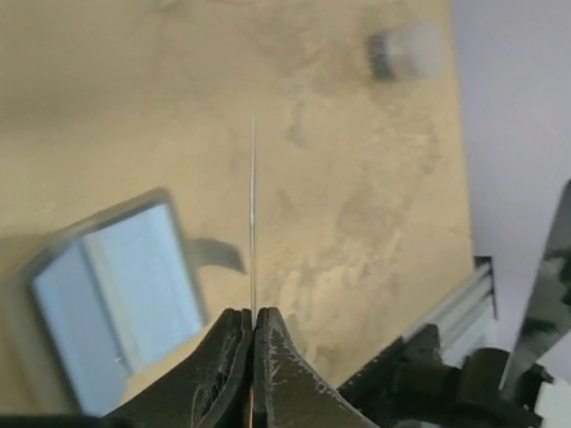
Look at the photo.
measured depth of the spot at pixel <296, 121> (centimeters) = 48.5
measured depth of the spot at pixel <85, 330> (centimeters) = 29.8
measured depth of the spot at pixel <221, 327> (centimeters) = 12.1
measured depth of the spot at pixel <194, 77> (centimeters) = 39.8
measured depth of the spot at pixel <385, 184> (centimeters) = 60.0
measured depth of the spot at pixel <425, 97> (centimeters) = 67.5
